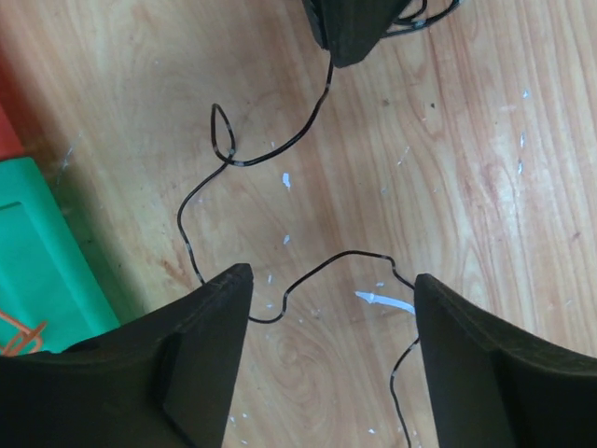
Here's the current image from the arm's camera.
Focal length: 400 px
### How much distance separates the camera from the spot at pixel column 262, row 157? No need to be exact.
Approx. 170 millimetres

### Which has the lower depth value, the spot at pixel column 586, row 118 or the spot at pixel column 77, row 161?
The spot at pixel column 586, row 118

### If I'm looking through this camera, how far away is the spot at pixel column 384, row 228? No need to be exact.
Approx. 168 millimetres

### The spot at pixel column 401, row 111 is how far from the spot at pixel column 586, row 118? No need to be exact.
Approx. 68 millimetres

